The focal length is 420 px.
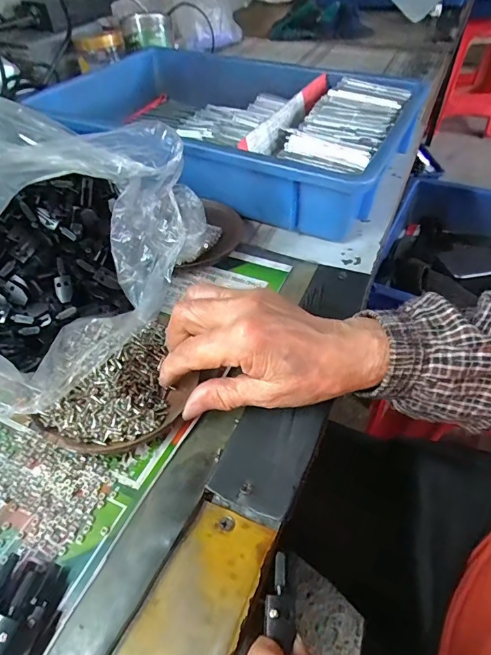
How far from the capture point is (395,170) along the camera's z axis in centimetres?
52.7

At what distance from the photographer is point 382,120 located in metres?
0.466

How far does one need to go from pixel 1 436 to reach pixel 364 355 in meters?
0.240

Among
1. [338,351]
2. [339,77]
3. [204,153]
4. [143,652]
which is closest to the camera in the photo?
[143,652]

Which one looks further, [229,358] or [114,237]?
[114,237]

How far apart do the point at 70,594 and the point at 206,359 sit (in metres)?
0.138

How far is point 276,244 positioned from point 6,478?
30.4cm

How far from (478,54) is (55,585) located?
2435mm

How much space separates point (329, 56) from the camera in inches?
36.63

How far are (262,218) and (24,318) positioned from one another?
0.824 feet

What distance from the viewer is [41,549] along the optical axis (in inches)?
8.93

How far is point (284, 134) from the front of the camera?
0.474m

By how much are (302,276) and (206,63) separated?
45.3cm

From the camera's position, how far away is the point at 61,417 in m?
0.263

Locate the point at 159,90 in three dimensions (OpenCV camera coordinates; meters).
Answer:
(-0.141, -0.391, 0.689)

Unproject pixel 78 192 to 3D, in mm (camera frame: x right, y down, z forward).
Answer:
(-141, -114, 352)

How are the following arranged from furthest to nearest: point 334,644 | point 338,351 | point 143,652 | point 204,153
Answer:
point 334,644, point 204,153, point 338,351, point 143,652

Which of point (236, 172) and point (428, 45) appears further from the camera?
point (428, 45)

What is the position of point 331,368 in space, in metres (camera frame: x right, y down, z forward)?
(0.050, 0.024, 0.244)

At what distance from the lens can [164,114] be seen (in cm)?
65.2

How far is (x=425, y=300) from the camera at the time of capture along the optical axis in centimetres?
28.5

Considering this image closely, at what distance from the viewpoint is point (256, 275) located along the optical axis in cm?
38.6

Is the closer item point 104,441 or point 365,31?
point 104,441
